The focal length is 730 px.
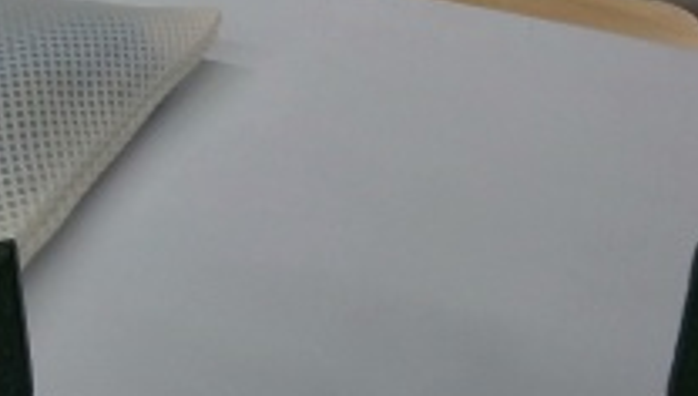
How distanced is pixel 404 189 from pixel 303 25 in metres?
0.125

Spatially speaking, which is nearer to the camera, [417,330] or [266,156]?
[417,330]

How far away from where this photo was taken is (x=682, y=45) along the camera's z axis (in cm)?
40.7

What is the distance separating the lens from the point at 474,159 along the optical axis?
0.282 metres

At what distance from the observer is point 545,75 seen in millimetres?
334

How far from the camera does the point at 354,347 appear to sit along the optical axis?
20.8cm

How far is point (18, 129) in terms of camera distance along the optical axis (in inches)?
9.02

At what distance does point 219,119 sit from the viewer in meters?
0.286

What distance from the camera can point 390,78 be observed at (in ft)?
1.050

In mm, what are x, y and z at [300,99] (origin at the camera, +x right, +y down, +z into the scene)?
(-21, -41, 302)

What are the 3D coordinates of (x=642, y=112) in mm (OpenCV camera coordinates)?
(121, -35, 316)

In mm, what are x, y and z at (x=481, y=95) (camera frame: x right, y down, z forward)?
(55, -43, 317)

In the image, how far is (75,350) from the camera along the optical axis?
0.648 feet

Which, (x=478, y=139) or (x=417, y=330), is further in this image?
(x=478, y=139)

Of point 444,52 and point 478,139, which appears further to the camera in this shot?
point 444,52

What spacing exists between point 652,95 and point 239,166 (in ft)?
0.603

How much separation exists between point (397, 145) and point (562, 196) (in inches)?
2.46

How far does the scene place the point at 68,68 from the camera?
0.819ft

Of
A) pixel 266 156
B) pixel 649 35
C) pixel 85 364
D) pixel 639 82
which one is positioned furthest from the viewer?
pixel 649 35

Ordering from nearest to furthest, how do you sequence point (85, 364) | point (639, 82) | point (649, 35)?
point (85, 364), point (639, 82), point (649, 35)

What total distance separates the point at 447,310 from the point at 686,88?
18.2cm

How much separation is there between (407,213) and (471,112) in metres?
0.071

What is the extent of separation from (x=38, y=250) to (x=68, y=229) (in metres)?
0.018
